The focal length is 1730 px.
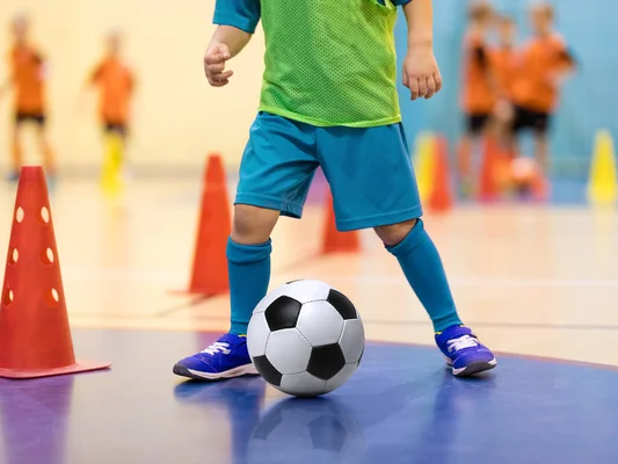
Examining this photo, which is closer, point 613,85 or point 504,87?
point 504,87

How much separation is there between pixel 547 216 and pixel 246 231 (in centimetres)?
900

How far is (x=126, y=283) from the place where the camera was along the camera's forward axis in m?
8.19

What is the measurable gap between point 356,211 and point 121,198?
43.2ft

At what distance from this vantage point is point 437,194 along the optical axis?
14.5 meters

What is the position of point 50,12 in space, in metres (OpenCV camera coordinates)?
(-3.94, -3.35, 26.36)

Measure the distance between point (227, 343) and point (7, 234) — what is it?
703 cm

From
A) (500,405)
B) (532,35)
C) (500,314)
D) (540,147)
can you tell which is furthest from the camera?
(532,35)

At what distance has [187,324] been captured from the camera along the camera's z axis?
21.0 ft

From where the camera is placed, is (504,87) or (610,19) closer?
(504,87)

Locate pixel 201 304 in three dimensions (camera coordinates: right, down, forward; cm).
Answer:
(-45, 30, 715)

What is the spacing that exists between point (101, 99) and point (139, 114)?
3.72 meters

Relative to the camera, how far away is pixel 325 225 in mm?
10112

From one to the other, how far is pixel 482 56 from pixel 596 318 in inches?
476

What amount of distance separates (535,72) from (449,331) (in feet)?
44.5

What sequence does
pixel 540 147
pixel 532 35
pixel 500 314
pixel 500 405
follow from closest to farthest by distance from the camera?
1. pixel 500 405
2. pixel 500 314
3. pixel 540 147
4. pixel 532 35

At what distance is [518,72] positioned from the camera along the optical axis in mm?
19131

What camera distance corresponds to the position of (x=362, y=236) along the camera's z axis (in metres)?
11.7

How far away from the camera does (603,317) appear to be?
6533 millimetres

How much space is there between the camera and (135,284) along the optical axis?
8.15 meters

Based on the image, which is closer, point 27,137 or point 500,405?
point 500,405

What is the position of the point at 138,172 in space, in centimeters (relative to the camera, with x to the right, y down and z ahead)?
(-257, -90, 2604)

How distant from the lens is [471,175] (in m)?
20.3
